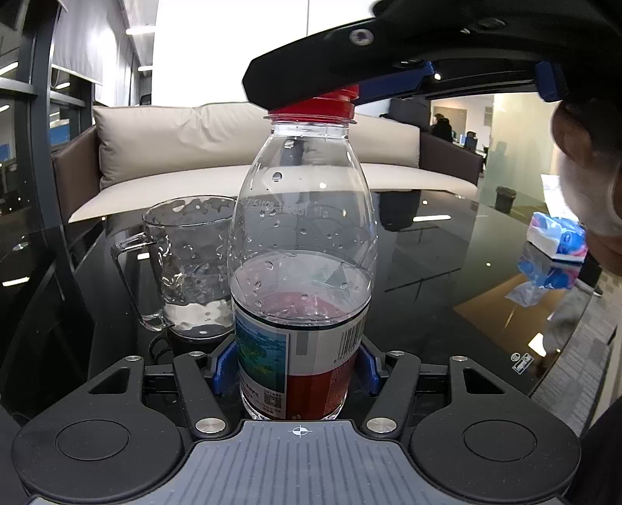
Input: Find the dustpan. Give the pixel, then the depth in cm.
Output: Can't see any dustpan
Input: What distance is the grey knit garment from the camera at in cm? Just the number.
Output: Not found
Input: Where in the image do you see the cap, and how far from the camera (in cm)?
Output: (314, 104), 9 centimetres
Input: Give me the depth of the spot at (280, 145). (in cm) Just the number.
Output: 9
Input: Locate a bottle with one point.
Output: (301, 248)
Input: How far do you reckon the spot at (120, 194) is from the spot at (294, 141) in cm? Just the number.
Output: 108
